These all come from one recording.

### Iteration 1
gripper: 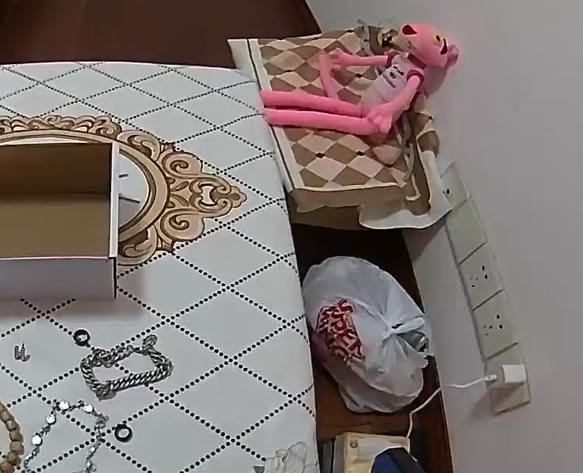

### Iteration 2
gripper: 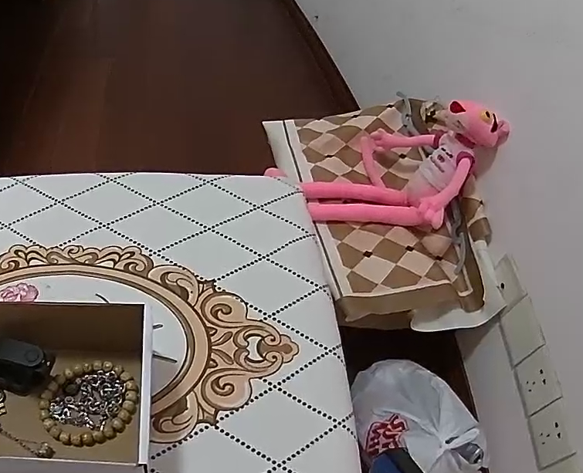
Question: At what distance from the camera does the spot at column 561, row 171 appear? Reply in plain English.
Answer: The camera is 0.650 meters from the spot at column 561, row 171.

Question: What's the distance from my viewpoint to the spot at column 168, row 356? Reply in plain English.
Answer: The spot at column 168, row 356 sits about 0.378 meters away.

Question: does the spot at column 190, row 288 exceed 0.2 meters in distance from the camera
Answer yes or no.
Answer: yes

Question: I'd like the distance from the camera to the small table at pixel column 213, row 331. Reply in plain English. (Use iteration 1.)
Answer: Its depth is about 0.394 meters.

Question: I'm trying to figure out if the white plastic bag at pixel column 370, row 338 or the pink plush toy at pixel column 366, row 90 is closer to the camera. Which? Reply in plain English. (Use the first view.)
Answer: The nearer one is the white plastic bag.

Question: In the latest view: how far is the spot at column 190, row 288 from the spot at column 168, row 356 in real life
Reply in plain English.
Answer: ~0.073 meters

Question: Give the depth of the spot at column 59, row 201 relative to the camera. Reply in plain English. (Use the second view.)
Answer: Estimated at 0.464 meters.

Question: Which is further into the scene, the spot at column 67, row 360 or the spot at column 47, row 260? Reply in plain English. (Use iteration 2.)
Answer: That would be the spot at column 47, row 260.

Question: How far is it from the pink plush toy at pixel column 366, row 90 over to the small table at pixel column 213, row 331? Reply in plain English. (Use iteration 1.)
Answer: The distance is about 0.699 meters.

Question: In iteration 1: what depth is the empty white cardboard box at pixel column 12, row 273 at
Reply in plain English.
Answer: Looks like 0.316 meters.

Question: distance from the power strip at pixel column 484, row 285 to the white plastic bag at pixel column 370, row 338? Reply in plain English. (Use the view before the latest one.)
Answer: Looks like 0.225 meters.

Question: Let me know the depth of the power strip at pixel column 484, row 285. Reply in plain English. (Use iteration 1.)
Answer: 0.771 meters.

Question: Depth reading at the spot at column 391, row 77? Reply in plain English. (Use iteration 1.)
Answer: I'd say 0.890 meters.

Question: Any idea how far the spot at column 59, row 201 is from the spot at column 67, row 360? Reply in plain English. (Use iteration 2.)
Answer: About 0.194 meters.

